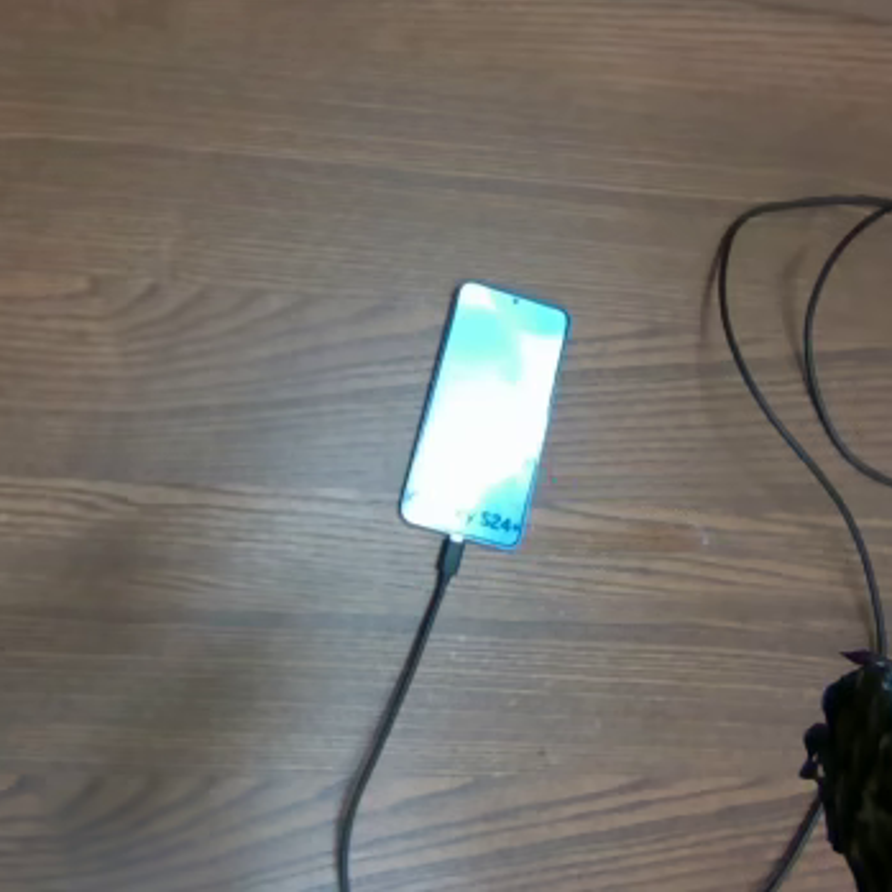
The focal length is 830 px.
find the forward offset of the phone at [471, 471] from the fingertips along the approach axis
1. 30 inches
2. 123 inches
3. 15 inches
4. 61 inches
3
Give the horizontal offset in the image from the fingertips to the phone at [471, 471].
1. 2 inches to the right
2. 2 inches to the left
1
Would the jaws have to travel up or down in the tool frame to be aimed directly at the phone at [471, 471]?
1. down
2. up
1
